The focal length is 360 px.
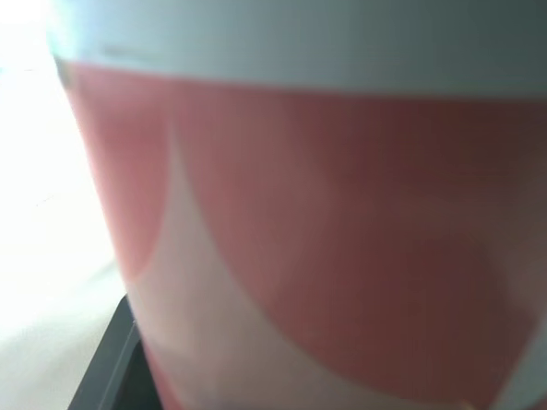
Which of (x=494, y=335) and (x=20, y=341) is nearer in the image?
(x=494, y=335)

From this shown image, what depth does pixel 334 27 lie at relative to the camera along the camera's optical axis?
0.163 ft

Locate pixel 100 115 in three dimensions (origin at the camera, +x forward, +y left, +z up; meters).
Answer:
(0.070, 0.033, 0.017)

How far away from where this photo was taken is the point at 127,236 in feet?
0.221

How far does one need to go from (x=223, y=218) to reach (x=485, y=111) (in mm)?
41

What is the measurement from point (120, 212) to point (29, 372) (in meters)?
0.087

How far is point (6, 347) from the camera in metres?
0.126

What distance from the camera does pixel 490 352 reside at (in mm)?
60

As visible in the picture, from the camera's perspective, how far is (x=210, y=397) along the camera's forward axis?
6.3 centimetres

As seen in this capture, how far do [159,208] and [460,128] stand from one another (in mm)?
48

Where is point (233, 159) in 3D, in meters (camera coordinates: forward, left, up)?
(0.055, 0.006, 0.007)

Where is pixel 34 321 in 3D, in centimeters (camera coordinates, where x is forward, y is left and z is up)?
(13.5, 8.8, -4.3)

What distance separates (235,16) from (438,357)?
2.41 inches

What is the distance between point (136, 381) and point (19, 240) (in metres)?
0.155

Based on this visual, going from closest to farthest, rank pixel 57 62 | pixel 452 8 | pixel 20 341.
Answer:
pixel 452 8 < pixel 57 62 < pixel 20 341

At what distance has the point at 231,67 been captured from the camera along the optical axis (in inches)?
2.13

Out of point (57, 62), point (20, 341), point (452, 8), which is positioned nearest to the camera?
point (452, 8)

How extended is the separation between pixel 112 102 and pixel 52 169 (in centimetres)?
21.5

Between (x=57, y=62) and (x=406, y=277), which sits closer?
(x=406, y=277)

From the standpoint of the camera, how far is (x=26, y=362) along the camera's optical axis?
4.73 inches

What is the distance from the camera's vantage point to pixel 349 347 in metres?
0.055

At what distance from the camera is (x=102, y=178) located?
0.072 metres

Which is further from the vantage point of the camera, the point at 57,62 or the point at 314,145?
the point at 57,62
